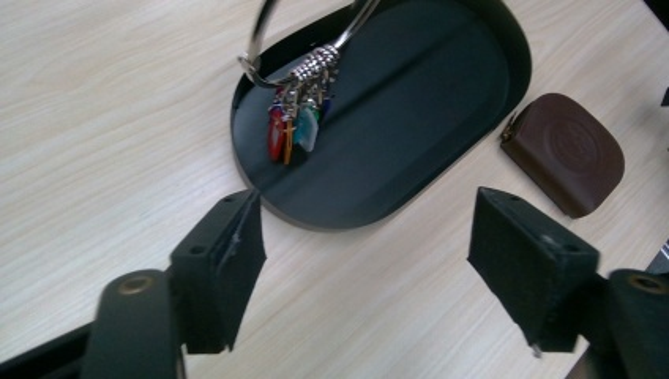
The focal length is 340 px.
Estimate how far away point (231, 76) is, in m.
0.271
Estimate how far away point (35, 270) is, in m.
0.210
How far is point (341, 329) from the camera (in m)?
0.248
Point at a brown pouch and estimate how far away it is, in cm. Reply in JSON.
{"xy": [564, 147], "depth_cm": 30.6}
